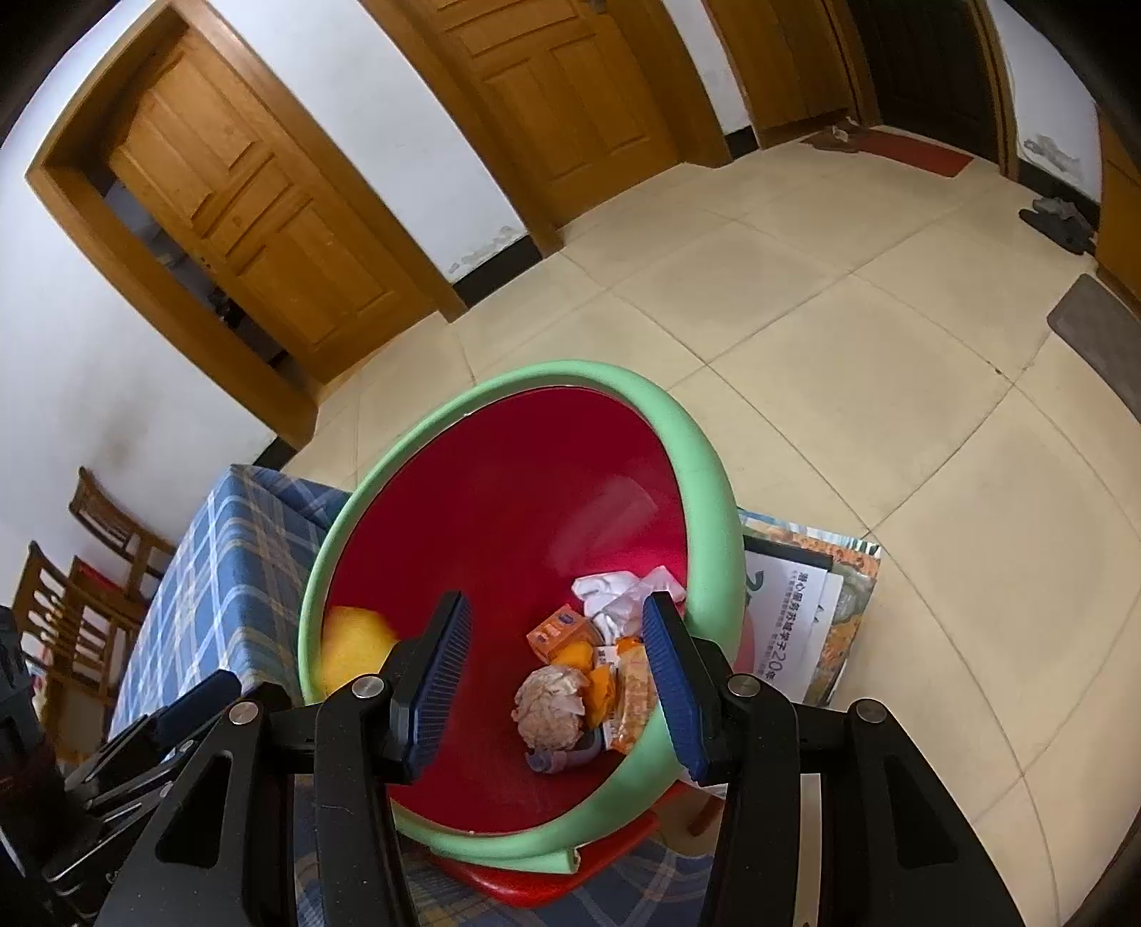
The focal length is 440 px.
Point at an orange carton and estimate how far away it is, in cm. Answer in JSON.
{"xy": [564, 625], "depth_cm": 37.0}
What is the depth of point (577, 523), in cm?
34.6
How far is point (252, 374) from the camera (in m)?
1.496
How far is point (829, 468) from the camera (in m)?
0.646
